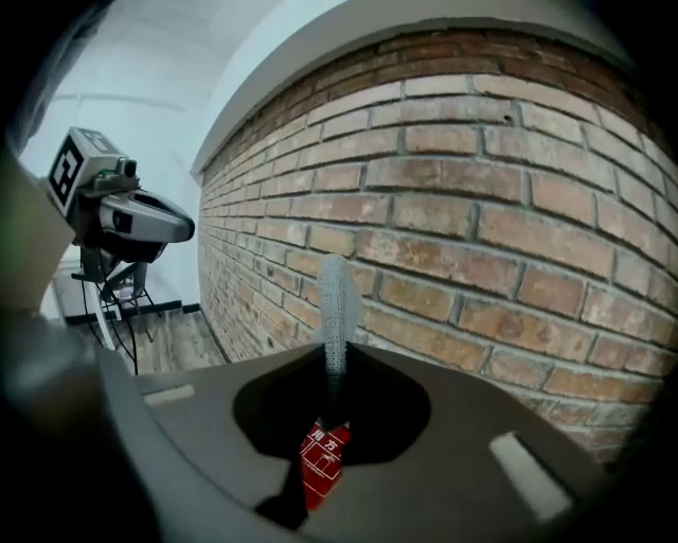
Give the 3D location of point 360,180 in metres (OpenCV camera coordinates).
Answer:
(0.035, -0.147, 0.254)

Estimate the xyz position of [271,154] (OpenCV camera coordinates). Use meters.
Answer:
(-0.211, -0.343, 0.410)

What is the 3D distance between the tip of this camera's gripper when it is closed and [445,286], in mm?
175

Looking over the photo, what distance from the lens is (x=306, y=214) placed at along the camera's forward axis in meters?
0.334

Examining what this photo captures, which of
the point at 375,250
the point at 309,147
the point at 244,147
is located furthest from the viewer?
the point at 244,147

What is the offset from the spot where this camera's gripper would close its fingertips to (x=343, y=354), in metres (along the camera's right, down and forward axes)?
(0.009, 0.001, -0.018)

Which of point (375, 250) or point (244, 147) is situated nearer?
point (375, 250)

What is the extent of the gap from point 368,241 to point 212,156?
1349 millimetres

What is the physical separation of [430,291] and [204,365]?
1.410 m

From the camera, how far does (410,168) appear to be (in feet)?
0.674

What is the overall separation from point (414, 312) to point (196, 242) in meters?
1.892

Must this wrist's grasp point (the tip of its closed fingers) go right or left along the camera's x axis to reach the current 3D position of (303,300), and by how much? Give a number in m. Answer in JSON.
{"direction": "left", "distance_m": 0.078}

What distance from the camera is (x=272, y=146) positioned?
407 millimetres

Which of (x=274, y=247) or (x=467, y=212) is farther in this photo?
(x=274, y=247)

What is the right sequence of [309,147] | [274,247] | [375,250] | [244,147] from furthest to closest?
[244,147]
[274,247]
[309,147]
[375,250]

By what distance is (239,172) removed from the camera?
558 millimetres

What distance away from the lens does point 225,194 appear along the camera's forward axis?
0.686 meters

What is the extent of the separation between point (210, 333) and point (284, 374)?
166.4 centimetres

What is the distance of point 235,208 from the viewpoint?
1.907 feet

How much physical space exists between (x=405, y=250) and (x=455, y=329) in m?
0.133

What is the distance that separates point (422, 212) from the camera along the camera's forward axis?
204 mm

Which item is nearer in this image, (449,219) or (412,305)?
(449,219)

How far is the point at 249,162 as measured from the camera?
50.3 cm

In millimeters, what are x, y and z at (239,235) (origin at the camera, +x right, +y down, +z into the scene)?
(-393, -117, 559)

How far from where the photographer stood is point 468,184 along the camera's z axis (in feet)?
0.534

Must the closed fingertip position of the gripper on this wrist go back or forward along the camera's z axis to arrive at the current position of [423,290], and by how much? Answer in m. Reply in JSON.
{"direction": "forward", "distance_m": 0.105}

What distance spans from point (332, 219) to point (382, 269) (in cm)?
13.5
